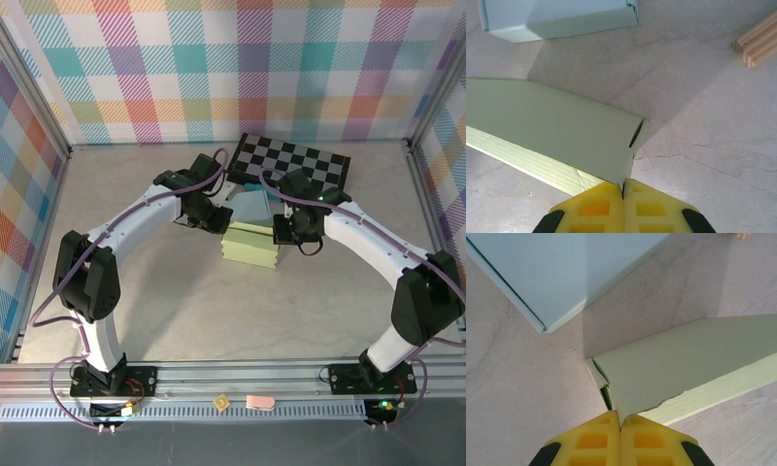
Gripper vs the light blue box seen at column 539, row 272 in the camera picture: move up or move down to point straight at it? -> Up.
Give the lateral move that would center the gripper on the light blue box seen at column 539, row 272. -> Left by 0.064m.
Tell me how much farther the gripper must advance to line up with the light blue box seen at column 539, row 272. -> Around 0.096m.
